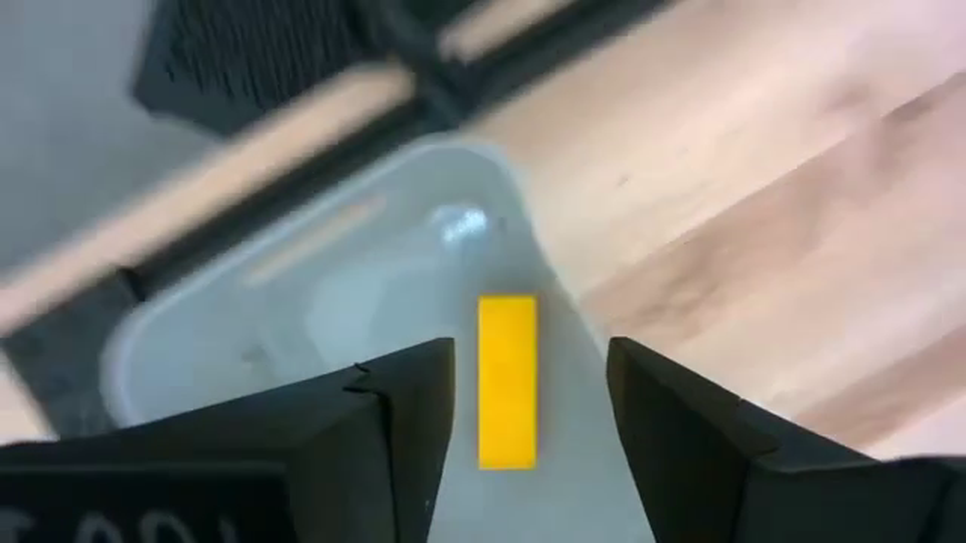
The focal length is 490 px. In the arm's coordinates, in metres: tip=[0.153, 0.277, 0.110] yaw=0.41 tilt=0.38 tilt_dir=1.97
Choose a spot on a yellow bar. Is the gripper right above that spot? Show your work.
Yellow bar: at (507, 376)
Spot straight below the gripper: (512, 327)
Offset right in the picture ≈ -0.001 m
Offset up in the picture ≈ -0.020 m
Picture right, in the arm's axes = (cos(yaw), sin(yaw)) = (cos(0.41), sin(0.41)) = (0.917, 0.399)
Picture up, in the arm's axes = (-sin(yaw), cos(yaw)) = (-0.399, 0.917)
Move = offset right × picture right + offset up × picture up = -0.001 × (0.917, 0.399) + (-0.020) × (-0.399, 0.917) = (0.007, -0.019) m
Goal = tip + move = (0.153, 0.277) + (0.007, -0.019) = (0.160, 0.258) m
Distance to move = √(0.007² + (-0.019)²) = 0.02025 m
Lined up (within 0.02 m)? 0.02025 ≥ 0.02, so no
